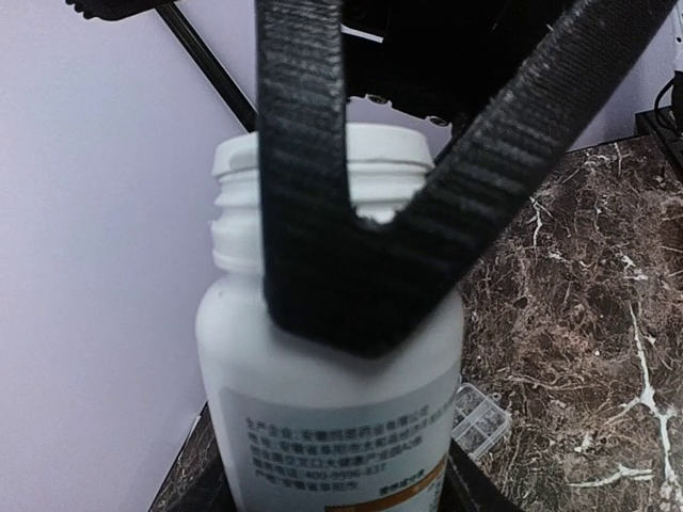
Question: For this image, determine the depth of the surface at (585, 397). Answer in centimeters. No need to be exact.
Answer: 25 cm

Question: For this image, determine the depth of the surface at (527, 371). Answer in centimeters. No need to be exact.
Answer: 31 cm

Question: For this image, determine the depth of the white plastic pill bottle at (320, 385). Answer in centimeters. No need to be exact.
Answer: 5 cm

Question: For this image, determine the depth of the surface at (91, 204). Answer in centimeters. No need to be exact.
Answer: 48 cm

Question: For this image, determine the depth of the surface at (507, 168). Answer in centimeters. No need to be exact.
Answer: 4 cm

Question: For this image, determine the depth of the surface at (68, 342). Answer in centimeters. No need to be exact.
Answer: 42 cm

